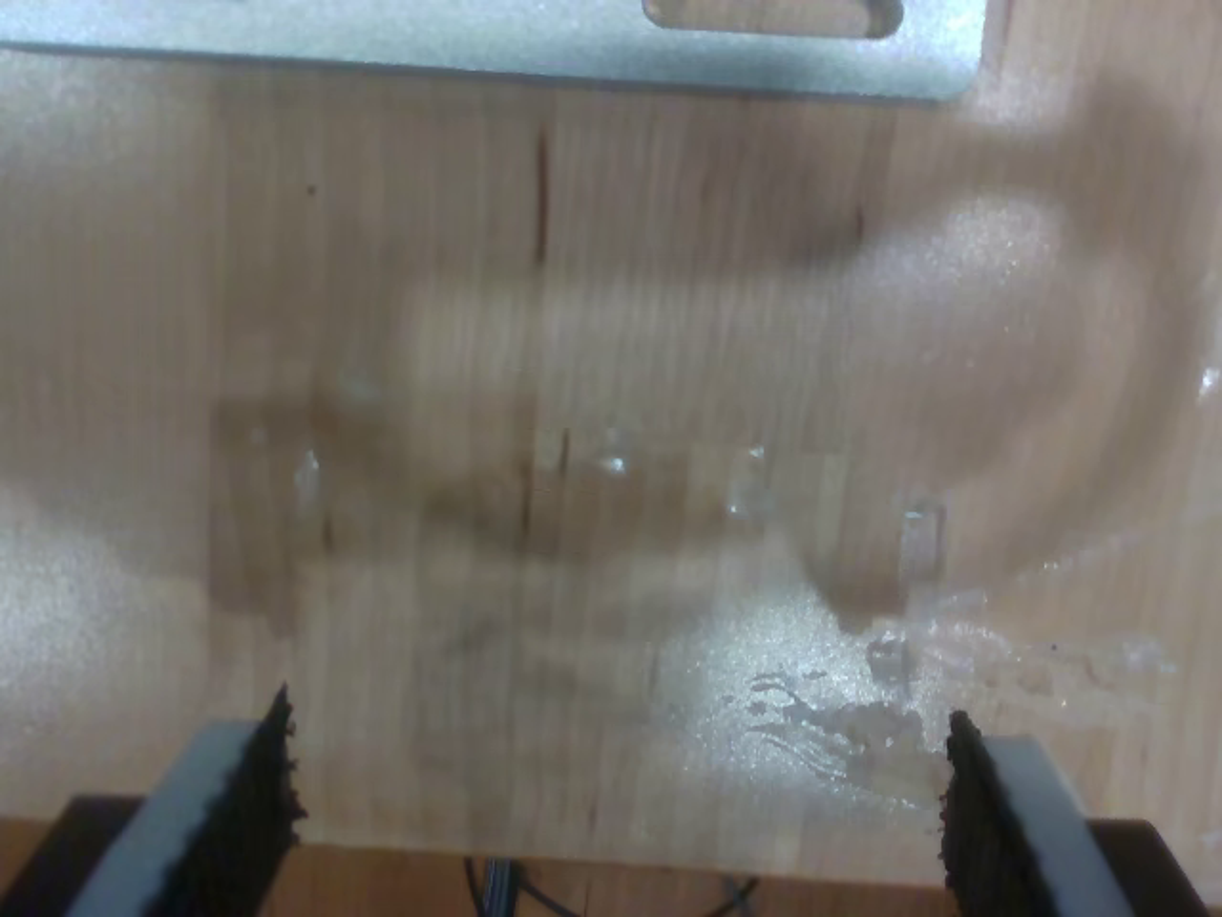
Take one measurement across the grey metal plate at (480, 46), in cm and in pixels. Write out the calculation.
Real span ≈ 11.9 cm
Opposite edges: (33, 50), (980, 50)
Span in the image = 980 - 33 = 947 px
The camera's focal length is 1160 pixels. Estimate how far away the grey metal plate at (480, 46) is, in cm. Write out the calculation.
Distance = focal length · real span / span in the image = 1160 · 11.9 / 947 = 14.6 cm
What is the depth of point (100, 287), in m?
0.157
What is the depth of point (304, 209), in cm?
15.5
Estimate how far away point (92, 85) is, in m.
0.150
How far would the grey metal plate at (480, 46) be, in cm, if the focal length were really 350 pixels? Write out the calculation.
Distance = focal length · real span / span in the image = 350 · 11.9 / 947 = 4.4 cm
